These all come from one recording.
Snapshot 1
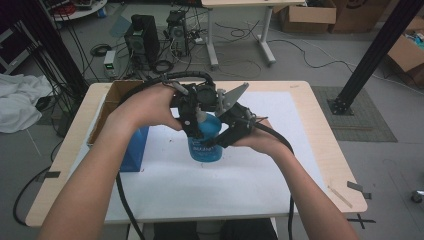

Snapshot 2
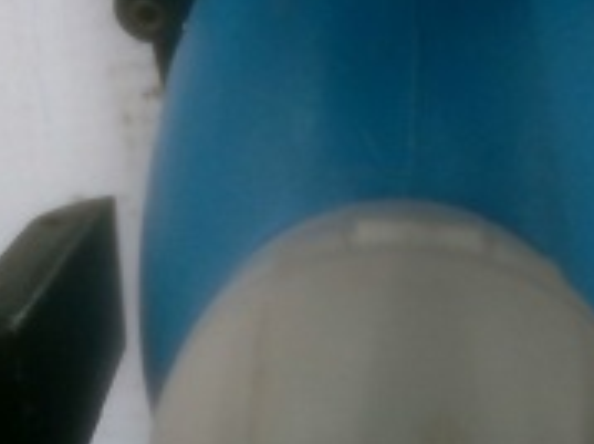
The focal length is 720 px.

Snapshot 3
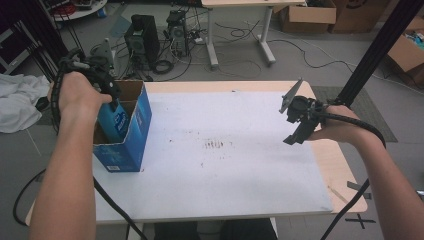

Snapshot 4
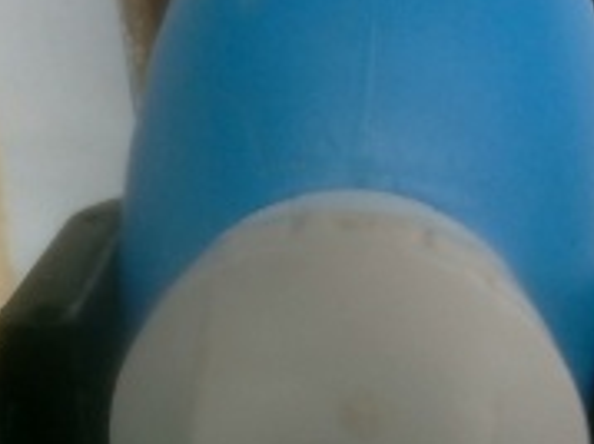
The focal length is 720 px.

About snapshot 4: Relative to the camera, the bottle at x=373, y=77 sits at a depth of 0.072 m.
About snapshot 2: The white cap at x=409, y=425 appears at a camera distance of 0.041 m.
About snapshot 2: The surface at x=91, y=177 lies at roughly 0.334 m from the camera.
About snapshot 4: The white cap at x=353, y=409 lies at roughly 0.058 m from the camera.
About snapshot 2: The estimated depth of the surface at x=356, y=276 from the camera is 0.044 m.
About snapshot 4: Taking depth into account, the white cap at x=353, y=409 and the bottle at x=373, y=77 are 0.033 m apart.
